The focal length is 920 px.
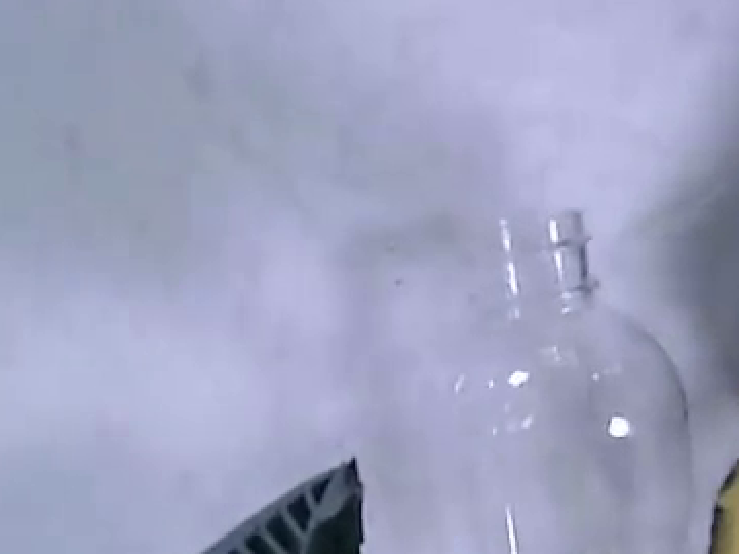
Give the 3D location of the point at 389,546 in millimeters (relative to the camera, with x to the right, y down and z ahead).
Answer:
(4, 51, 172)

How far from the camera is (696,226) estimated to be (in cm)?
17.1

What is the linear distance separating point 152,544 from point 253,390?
0.03 m

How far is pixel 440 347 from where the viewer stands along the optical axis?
0.552ft

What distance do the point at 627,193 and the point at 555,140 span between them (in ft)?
0.06

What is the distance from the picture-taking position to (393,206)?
0.16 meters

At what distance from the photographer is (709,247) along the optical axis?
0.17 meters

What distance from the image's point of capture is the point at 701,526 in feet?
0.59

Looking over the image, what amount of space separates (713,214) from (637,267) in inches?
0.69

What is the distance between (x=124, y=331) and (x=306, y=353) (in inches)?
1.23

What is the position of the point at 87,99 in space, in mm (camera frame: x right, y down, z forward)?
(-46, -29, 155)

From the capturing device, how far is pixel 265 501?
0.552ft

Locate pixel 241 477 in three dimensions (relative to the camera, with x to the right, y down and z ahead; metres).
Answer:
(-0.023, 0.036, 0.167)

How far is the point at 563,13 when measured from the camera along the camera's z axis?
0.534 ft

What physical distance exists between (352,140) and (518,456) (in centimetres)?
6.7

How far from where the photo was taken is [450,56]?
16.1 centimetres

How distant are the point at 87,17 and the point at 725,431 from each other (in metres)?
0.14

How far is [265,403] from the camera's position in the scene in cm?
16.6
